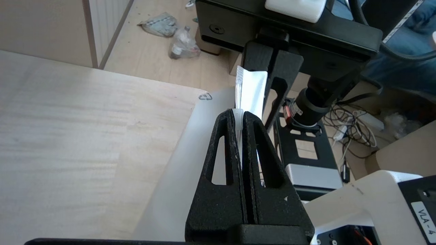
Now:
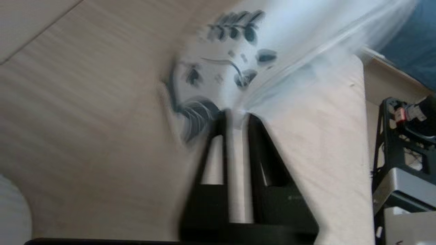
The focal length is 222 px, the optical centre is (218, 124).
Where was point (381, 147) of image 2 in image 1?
[278, 146]
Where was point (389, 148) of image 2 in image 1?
[282, 147]
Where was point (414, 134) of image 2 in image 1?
[301, 127]
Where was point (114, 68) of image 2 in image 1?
out of view
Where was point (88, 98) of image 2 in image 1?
out of view
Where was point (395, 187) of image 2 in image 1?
[291, 182]
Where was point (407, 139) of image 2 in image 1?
[298, 132]
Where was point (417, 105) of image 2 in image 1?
[295, 102]
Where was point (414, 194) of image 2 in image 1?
[308, 183]
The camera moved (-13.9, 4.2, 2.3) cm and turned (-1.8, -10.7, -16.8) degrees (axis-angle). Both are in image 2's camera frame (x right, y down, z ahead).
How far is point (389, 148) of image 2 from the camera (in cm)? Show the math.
Match in image 1: (282, 147)
Lens distortion: small
With the camera's turn undone = (282, 147) rotated by (1.8, 10.7, 16.8) degrees = (320, 166)
Parallax in x = 320 - 389 = -69 px
Pixels from centre = 320 - 218 = 102 px
Depth = (focal length · move right - pixels from centre · move ahead) / parallax = (222 · (-13.9) - 102 · 2.3) / (-69) = (-3085.8 - 234.6) / (-69) = -3320.4 / (-69) = 48.1 cm
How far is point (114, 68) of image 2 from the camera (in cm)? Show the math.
Match in image 1: out of view, so can't triangulate
Depth ≈ 19.6 cm
